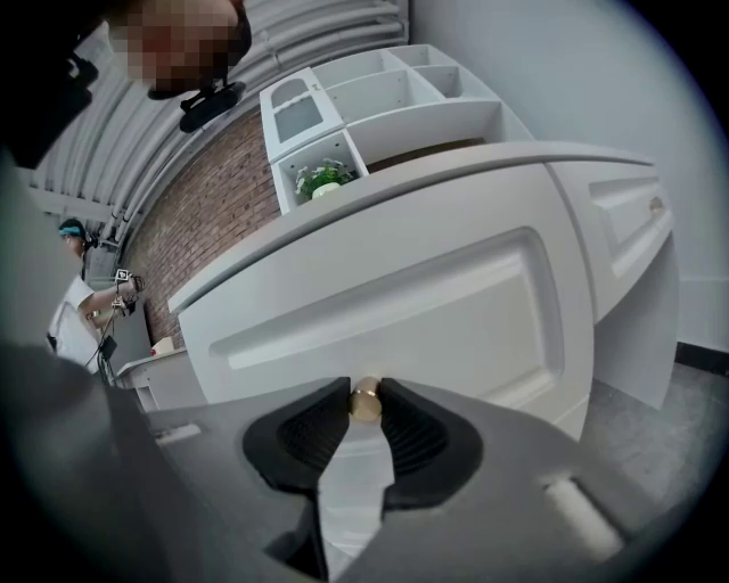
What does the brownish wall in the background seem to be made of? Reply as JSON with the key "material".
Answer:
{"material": "brick"}
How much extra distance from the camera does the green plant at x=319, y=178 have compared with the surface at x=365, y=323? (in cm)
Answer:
40.8 centimetres
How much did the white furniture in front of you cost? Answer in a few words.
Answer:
Can't tell from the photo.
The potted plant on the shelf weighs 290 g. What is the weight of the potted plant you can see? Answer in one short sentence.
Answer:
The potted plant weighs 290 g.
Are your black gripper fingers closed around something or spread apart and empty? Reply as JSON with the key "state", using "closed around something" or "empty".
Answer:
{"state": "closed around something"}
